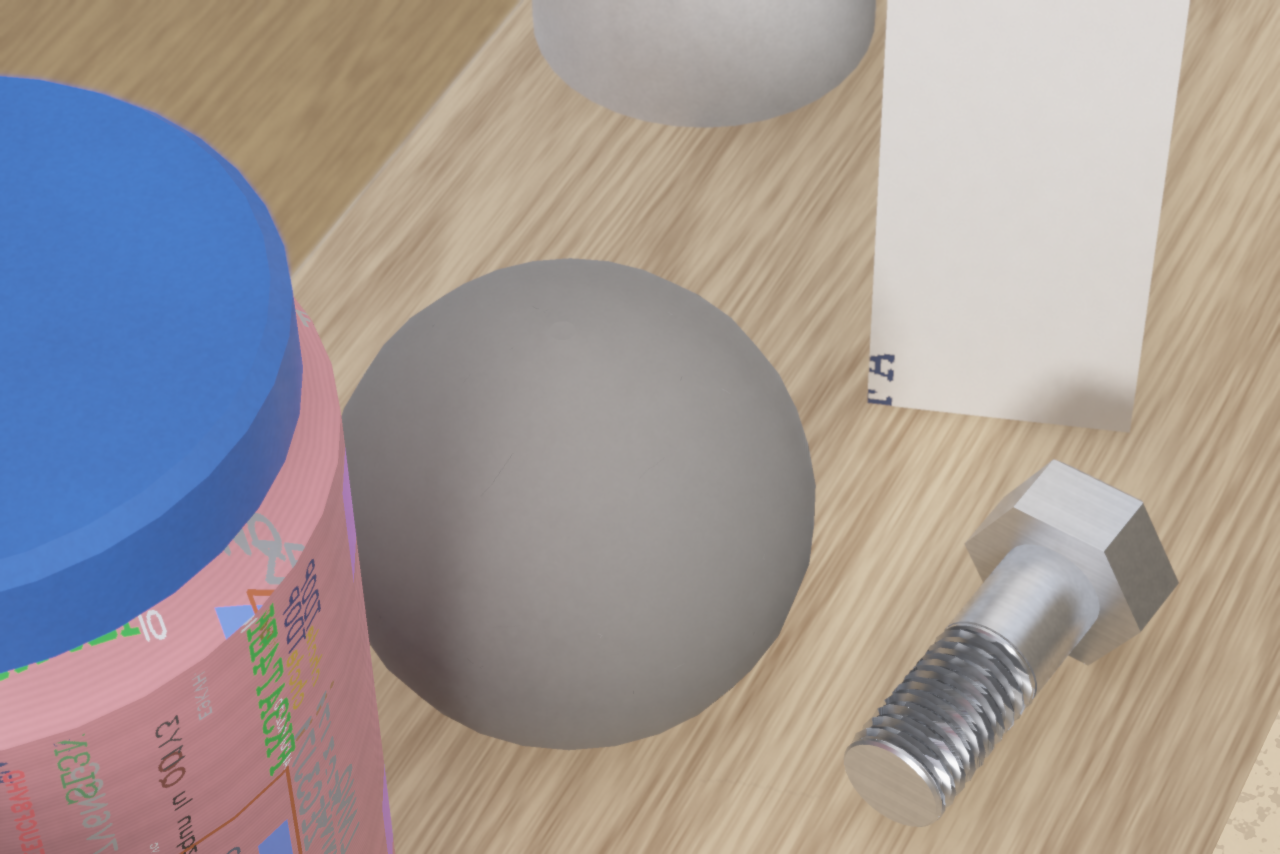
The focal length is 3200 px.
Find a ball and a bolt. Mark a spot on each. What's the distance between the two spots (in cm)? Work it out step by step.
Ball: at (575, 503), depth ≈ 40.3 cm
Bolt: at (1013, 635), depth ≈ 43.7 cm
Offset in the image plane ≈ 6.2 cm
Depth offset = 43.7 − 40.3 = 3.4 cm
Distance = √(offset in the image plane² + depth offset²) = √(6.2² + 3.4²) = 7.1 cm
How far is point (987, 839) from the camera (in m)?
0.438
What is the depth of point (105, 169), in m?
0.327
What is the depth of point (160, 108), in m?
1.659
